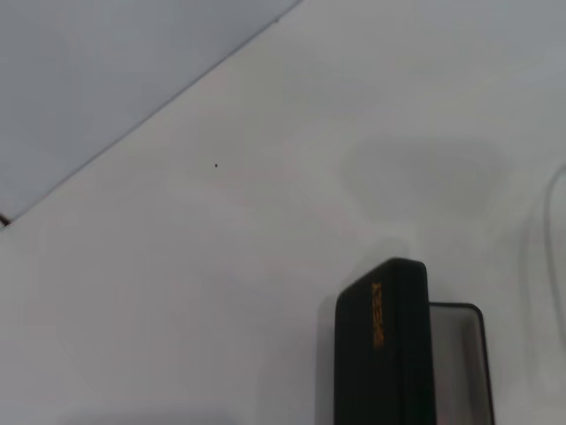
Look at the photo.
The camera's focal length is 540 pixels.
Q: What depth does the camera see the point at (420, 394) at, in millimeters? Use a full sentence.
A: The point at (420, 394) appears at a camera distance of 221 mm.
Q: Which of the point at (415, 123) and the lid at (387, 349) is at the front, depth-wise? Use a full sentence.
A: Of the point at (415, 123) and the lid at (387, 349), the one in front from the camera's view is the lid at (387, 349).
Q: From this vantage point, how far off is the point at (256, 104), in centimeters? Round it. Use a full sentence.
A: The z-distance from the camera to the point at (256, 104) is 40 cm.
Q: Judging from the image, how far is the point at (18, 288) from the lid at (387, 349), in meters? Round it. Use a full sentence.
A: Measured in 3D, the distance from the point at (18, 288) to the lid at (387, 349) is 0.24 m.
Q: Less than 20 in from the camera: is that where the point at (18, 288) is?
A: yep
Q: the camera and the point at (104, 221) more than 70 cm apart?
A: nope
